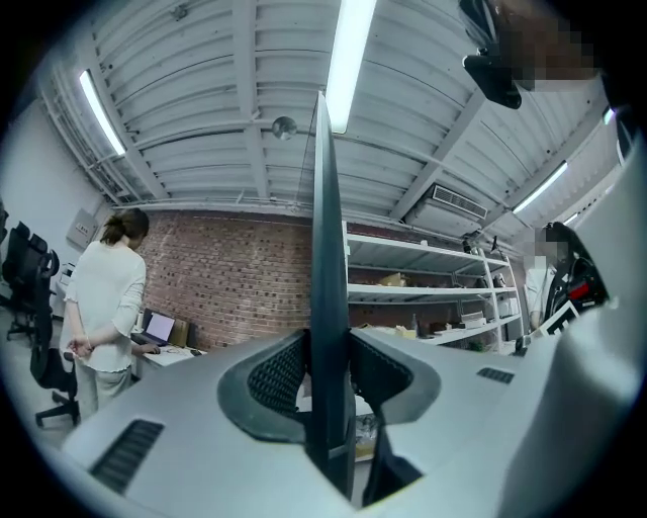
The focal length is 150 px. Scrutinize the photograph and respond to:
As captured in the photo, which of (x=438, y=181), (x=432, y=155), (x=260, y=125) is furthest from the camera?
(x=438, y=181)

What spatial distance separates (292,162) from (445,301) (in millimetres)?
2783

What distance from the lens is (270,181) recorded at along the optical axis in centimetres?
193.1

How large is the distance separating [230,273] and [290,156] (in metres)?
1.543

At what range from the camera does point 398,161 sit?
155.1cm

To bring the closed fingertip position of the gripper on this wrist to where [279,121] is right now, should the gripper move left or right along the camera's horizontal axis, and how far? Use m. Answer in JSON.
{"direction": "left", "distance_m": 0.348}

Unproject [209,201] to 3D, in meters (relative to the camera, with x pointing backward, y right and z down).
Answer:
(-1.818, -1.643, -0.790)

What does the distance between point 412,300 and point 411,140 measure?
1.854m

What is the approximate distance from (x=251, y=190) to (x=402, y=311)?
2679mm

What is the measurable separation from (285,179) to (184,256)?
5.550ft

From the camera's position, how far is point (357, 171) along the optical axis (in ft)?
5.729

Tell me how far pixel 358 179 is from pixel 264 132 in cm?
126.6

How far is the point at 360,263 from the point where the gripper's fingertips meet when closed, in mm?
1704

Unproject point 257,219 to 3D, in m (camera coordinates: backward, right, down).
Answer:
(-1.940, -0.910, -0.513)

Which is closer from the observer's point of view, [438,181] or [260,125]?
[260,125]

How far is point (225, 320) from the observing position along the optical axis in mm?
1387

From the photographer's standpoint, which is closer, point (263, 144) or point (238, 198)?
point (263, 144)

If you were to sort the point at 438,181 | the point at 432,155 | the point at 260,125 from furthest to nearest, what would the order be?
the point at 438,181 → the point at 432,155 → the point at 260,125

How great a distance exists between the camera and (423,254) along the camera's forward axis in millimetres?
1405

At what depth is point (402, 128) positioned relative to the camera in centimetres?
119.6

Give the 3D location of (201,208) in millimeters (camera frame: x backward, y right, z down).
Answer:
(-1853, -1820, -712)

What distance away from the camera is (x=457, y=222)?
6.323 ft

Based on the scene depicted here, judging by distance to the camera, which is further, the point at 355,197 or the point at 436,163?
the point at 355,197

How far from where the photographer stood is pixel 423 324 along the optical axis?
164.9 centimetres

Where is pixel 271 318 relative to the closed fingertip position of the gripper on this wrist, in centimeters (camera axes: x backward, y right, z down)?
(-137.1, -56.0, 58.8)

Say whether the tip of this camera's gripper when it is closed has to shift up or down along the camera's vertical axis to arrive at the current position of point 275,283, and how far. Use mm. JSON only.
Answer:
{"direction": "down", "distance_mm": 246}

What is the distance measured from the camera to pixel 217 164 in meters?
1.610
